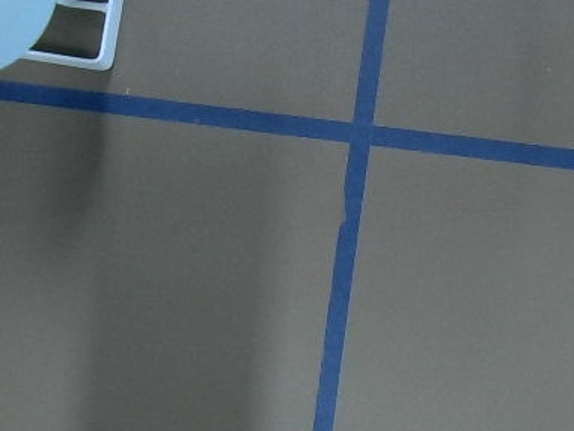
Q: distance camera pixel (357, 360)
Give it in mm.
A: 338 millimetres
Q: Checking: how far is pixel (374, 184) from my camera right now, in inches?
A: 13.4 inches
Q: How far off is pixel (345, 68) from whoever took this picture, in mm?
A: 342 millimetres
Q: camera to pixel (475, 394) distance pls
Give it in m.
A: 0.331 metres
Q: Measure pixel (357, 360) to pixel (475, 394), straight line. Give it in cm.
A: 6.0 centimetres
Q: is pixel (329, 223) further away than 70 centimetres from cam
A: no
